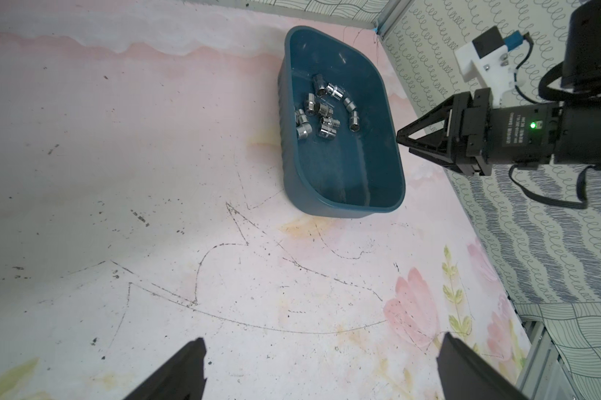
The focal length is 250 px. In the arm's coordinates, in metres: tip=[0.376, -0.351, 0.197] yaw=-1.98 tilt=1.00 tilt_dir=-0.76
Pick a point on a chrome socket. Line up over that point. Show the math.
Chrome socket: pixel (354, 126)
Where the gripper would land: (234, 345)
Offset right in the image ≈ 0.143 m
Offset up in the image ≈ 0.306 m
Image right, in the arm's axes = (cos(yaw), sin(yaw)) = (cos(-1.98), sin(-1.98)) = (-0.398, -0.917)
Image up, in the arm's axes = (-sin(yaw), cos(yaw)) = (0.917, -0.398)
Move = offset right × image right + offset up × image up = 0.143 × (-0.398, -0.917) + 0.306 × (0.917, -0.398) = (0.224, -0.253) m
New position = tip + move = (0.376, -0.351) + (0.224, -0.253) = (0.600, -0.604) m
Distance to move = √(0.224² + (-0.253)²) = 0.338 m
Lined up to begin with (within 0.02 m)? 0.338 ≥ 0.02, so no
